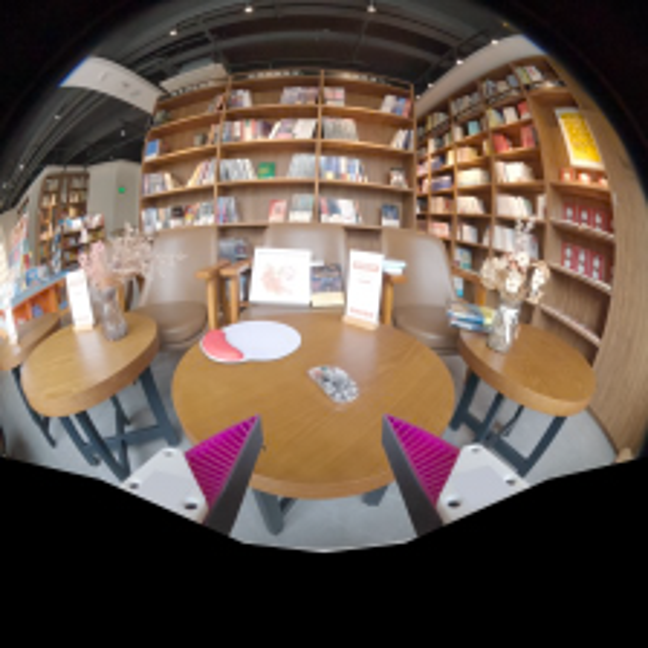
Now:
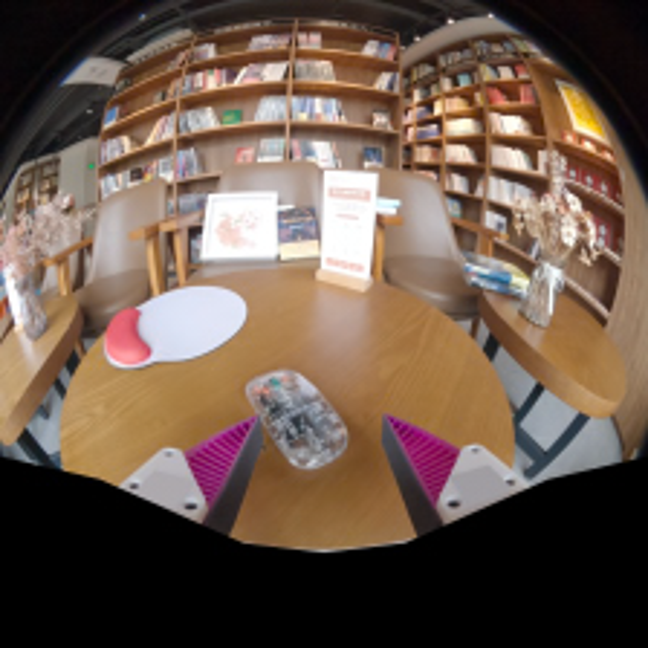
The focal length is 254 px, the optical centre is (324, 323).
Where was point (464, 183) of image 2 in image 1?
[473, 233]
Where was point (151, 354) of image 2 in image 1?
[244, 355]
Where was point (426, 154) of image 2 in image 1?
[440, 206]
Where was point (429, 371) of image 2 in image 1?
[406, 372]
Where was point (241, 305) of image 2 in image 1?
[296, 334]
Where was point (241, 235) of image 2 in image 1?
[282, 284]
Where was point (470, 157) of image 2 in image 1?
[478, 207]
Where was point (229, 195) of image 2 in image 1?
[272, 250]
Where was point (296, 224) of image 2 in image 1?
[325, 278]
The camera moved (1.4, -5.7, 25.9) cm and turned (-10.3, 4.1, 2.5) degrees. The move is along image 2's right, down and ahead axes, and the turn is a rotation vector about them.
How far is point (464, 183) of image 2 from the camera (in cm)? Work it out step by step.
Match in image 1: (473, 233)
Lens distortion: too large to triangulate
Depth: about 228.9 cm
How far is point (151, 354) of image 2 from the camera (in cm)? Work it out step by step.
Match in image 1: (244, 355)
Lens distortion: too large to triangulate
Depth: about 28.1 cm
